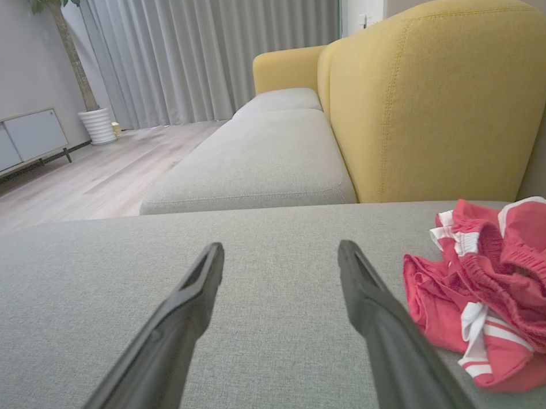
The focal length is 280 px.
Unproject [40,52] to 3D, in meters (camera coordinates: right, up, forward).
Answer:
(-2.250, 1.471, 2.785)

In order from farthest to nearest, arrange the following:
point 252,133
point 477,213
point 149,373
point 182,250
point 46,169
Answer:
point 46,169 > point 252,133 > point 182,250 > point 477,213 > point 149,373

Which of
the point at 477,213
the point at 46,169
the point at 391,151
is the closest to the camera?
the point at 477,213

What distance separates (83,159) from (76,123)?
69.1 centimetres

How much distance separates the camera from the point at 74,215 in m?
1.573

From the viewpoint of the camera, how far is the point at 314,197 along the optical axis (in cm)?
66.7

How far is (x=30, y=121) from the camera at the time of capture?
232.0 centimetres

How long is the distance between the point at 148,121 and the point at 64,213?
2.687 m

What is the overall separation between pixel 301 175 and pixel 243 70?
333.9 centimetres

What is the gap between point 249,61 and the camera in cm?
358.4

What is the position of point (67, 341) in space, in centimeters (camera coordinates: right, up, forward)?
(-21.7, -14.4, 28.4)

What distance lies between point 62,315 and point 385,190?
0.585m

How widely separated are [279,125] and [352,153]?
0.470m

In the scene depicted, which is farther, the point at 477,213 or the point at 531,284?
the point at 477,213

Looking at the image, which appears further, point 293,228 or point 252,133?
point 252,133

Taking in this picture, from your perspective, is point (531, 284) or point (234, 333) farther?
point (234, 333)

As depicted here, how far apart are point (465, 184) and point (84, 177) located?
8.154ft

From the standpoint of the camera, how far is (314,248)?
1.217 feet

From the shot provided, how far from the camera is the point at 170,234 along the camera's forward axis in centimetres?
46.0

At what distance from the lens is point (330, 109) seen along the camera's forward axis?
4.840 ft

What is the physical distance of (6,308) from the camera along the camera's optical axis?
0.343 meters

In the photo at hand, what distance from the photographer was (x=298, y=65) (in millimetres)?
2693

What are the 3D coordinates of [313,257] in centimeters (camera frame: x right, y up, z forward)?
(5.1, -6.8, 35.2)
